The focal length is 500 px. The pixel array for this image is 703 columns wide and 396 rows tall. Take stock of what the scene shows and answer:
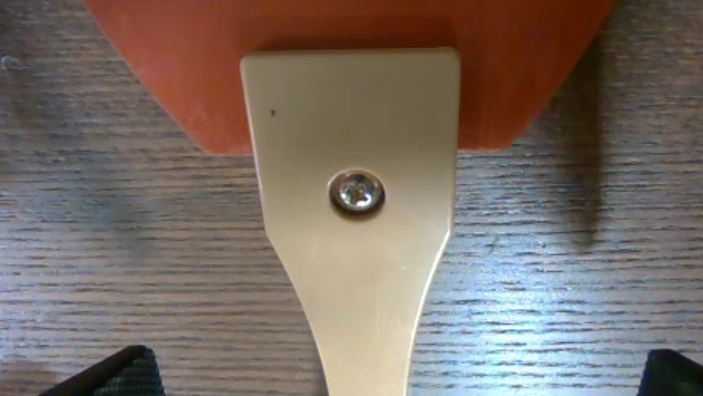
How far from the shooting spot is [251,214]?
0.109m

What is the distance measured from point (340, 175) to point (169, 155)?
40 mm

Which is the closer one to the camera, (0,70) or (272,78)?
(272,78)

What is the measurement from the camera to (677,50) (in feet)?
0.284

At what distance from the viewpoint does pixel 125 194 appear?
0.359ft

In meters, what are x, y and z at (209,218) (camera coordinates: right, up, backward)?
(-0.030, -0.004, -0.110)

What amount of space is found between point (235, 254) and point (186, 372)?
0.129 ft

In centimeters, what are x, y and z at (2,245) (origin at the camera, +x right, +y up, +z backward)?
(-7.7, -1.0, -11.8)

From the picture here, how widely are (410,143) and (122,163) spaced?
0.201 feet

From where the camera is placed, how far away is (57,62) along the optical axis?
9.8 cm

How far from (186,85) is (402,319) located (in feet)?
0.187

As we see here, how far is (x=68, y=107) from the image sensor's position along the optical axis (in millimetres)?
102

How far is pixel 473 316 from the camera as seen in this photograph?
118 mm

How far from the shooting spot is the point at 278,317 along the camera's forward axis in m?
0.121

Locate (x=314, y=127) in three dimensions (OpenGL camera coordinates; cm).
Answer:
(-0.6, 1.1, -8.1)

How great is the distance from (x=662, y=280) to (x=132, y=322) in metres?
0.125

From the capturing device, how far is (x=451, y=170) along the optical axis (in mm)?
82

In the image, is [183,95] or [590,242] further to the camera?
[590,242]

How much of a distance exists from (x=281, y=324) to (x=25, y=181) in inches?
2.46

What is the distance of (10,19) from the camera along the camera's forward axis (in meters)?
0.095

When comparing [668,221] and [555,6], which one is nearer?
[555,6]
